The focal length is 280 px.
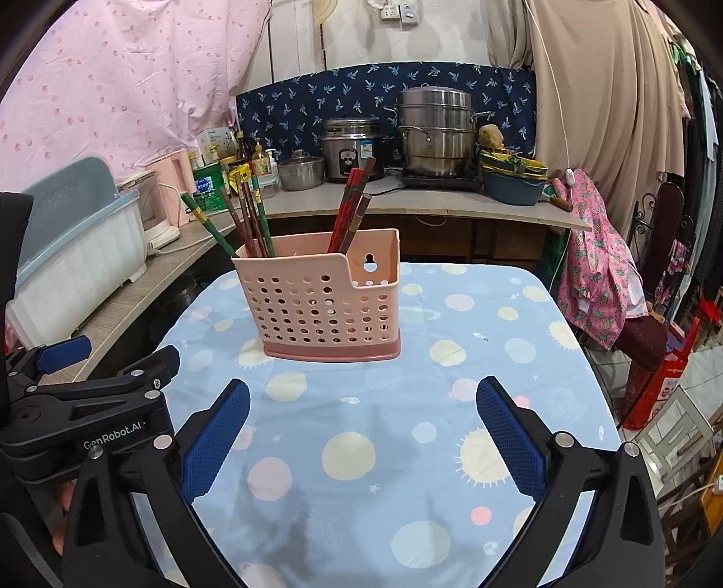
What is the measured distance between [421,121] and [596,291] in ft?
2.716

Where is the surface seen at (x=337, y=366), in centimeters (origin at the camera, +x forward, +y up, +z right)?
(34.1, -7.7, -3.2)

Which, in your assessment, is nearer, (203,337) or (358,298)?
(358,298)

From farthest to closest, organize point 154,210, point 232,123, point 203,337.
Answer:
point 232,123 > point 154,210 > point 203,337

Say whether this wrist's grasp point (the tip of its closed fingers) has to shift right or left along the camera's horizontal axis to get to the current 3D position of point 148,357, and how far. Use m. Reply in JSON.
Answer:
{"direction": "left", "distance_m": 0.115}

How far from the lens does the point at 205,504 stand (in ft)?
0.633

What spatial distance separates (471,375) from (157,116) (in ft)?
3.879

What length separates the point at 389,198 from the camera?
81.7cm

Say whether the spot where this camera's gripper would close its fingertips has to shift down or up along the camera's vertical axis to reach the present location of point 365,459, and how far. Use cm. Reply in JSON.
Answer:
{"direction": "down", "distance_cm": 11.2}

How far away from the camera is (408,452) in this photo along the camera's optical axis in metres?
0.242

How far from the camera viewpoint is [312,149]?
1.215 meters

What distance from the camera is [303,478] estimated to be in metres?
0.225

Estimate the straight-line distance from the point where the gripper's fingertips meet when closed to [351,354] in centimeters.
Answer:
21.6

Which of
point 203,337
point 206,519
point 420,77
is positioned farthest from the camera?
point 420,77

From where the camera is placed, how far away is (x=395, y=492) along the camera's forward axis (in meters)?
0.209

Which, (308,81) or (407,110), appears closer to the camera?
(407,110)

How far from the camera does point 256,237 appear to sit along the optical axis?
1.087ft

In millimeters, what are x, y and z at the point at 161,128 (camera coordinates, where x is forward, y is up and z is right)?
(654, 628, -725)

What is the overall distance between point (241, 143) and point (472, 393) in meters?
1.322

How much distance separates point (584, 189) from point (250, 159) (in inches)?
56.02

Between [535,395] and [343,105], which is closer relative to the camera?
[535,395]

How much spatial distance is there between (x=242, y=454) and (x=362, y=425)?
133 mm

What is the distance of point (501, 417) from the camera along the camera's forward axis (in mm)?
86

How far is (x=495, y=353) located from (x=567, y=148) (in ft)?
3.657

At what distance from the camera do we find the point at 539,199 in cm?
76.2

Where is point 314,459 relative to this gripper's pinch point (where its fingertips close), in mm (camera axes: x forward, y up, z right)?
(113, -115, -49)

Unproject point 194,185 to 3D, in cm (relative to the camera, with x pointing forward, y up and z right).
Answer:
(68.9, 36.4, -51.8)
